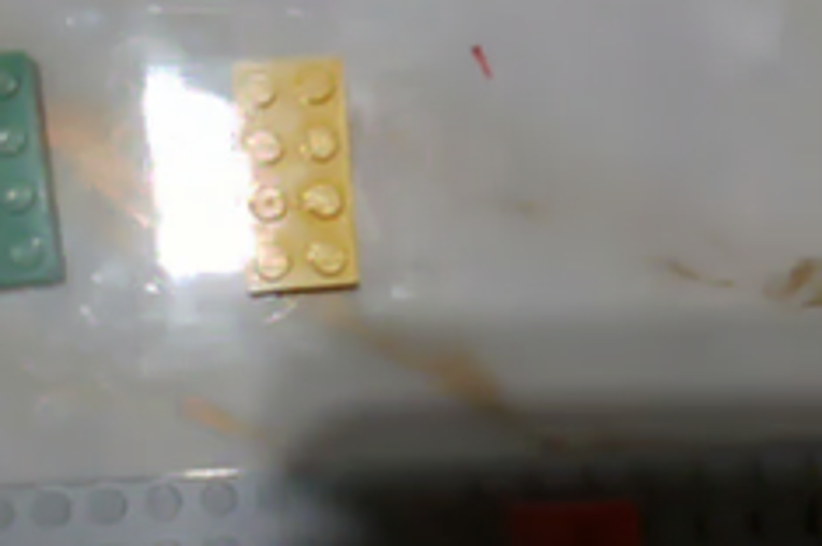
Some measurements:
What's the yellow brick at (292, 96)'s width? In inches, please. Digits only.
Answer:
0.5
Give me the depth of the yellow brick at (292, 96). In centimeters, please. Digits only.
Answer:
22.2
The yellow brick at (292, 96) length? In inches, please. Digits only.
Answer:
1.3
